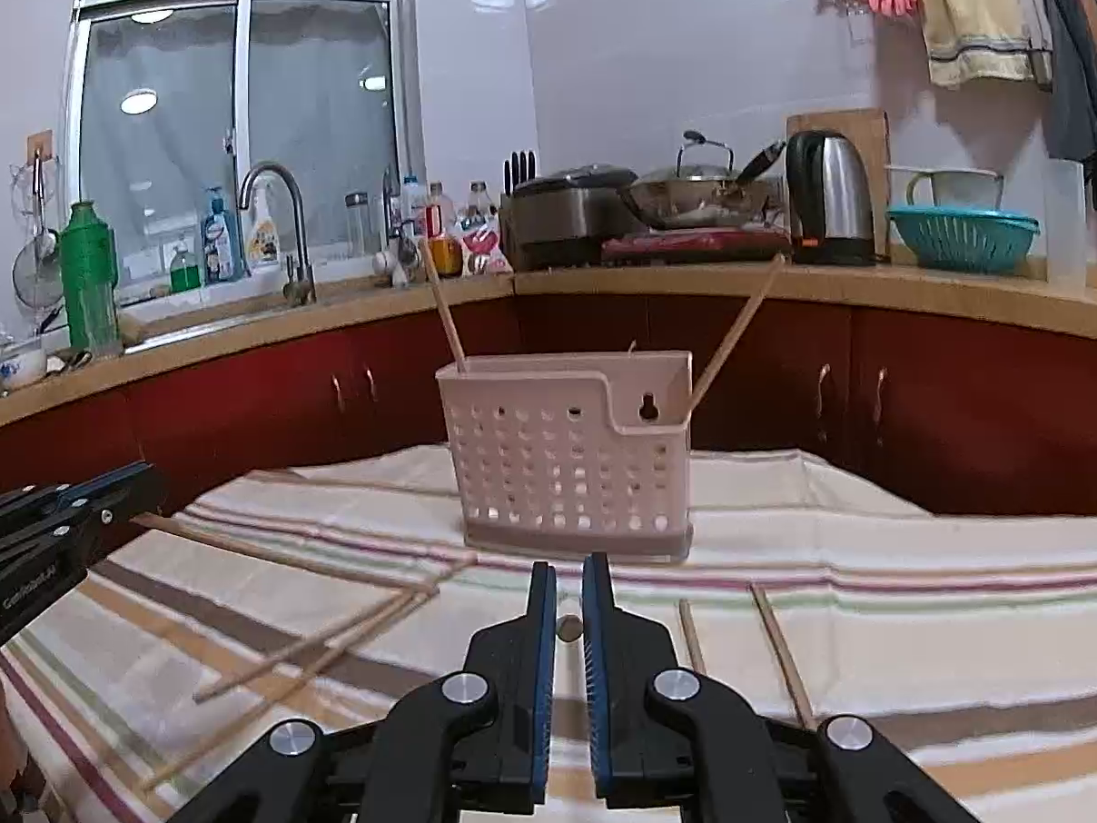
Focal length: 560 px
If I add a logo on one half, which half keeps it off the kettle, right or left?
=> left
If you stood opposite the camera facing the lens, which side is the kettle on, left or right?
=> left
